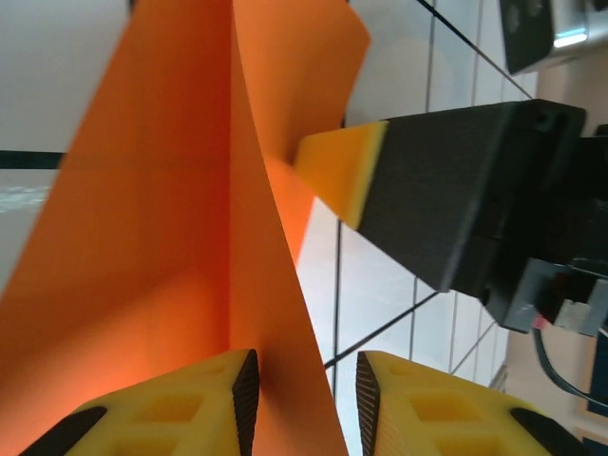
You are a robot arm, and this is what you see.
> At what distance from the camera does the sheet at pixel column 142, row 237 appear, in centimeters?
It's about 11 cm away.
> how far is the point at column 387, row 335 from the sheet at pixel column 142, row 237 in real life
Report lengths in centimeters.
I'd say 18 cm.
> Measure the straight-line distance from the point at column 332, row 173 to the point at column 287, row 419. Report lengths in centimeters.
I get 8 cm.
> I need to know which of the point at column 565, row 204 and the point at column 332, row 173 is farther from the camera.
Looks like the point at column 332, row 173.
> Find the depth of the point at column 491, row 51. Report lengths in centimeters.
About 35 cm.
> How far does the point at column 237, row 414 sit from the point at column 348, row 116, in centimeters?
It comes to 14 cm.
